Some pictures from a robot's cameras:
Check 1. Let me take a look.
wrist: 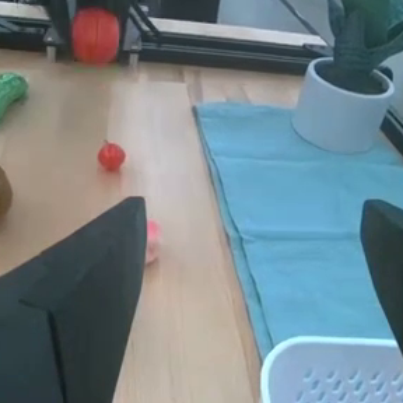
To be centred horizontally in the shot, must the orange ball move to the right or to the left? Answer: right
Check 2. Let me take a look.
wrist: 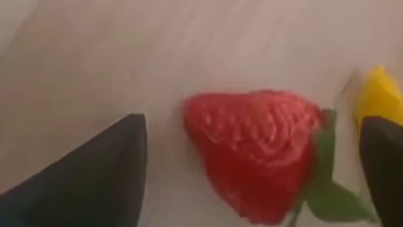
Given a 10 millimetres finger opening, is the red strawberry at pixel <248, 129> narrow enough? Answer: Nope.
